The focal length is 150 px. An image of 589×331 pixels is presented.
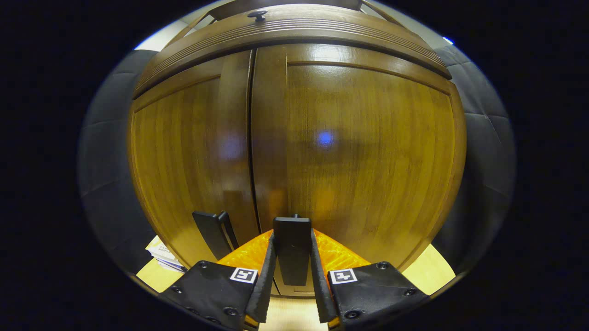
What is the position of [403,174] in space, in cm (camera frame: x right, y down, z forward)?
(10.9, 0.7, 12.1)

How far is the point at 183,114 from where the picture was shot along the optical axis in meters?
0.12

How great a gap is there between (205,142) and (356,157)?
5.68 inches

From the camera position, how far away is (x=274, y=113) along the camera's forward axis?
11.6cm

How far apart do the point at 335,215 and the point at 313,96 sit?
0.13 metres

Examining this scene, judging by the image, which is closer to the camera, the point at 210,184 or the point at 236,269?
the point at 236,269

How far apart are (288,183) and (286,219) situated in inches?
1.43

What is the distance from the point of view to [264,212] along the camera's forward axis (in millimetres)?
141

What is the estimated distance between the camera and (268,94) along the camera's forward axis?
11.1 centimetres

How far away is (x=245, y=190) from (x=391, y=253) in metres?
0.23

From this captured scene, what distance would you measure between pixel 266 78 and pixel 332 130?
80 millimetres

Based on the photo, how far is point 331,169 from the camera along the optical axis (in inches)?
4.94

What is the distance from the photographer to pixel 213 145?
12.6 centimetres

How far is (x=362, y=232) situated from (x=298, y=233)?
0.274 feet

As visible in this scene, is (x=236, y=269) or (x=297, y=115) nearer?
(x=236, y=269)

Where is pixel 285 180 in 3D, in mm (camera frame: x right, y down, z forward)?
(-9, 11, 131)

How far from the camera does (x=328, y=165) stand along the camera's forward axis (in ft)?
0.41

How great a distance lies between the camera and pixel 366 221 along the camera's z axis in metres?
0.14

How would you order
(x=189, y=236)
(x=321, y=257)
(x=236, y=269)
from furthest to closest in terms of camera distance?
(x=189, y=236) → (x=321, y=257) → (x=236, y=269)

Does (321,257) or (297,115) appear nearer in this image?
(321,257)

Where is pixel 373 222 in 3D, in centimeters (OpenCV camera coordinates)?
(8.6, 6.7, 13.8)

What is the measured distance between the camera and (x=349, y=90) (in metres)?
0.10

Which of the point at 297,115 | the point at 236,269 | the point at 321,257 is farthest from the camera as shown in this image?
the point at 297,115
